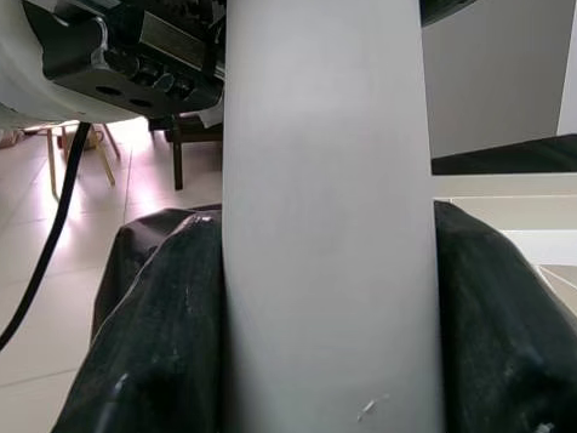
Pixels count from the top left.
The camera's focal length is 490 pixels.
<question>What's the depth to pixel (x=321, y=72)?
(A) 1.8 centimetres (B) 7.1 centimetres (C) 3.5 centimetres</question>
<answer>B</answer>
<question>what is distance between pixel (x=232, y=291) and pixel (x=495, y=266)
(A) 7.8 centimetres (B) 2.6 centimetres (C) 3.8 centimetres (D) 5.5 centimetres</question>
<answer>C</answer>
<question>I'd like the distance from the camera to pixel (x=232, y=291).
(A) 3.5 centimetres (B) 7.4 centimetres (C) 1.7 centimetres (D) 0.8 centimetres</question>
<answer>B</answer>
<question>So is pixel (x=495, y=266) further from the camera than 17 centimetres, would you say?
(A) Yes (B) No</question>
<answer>B</answer>
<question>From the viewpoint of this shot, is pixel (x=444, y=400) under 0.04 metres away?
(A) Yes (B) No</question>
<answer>B</answer>
